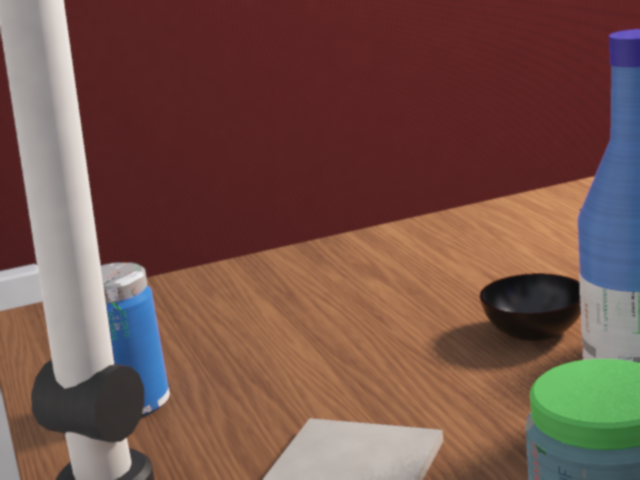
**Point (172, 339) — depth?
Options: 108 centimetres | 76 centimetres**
108 centimetres

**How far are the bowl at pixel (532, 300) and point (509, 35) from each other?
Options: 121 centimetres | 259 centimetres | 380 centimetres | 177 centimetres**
259 centimetres

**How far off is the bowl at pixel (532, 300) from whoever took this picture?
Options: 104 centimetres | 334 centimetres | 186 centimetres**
104 centimetres

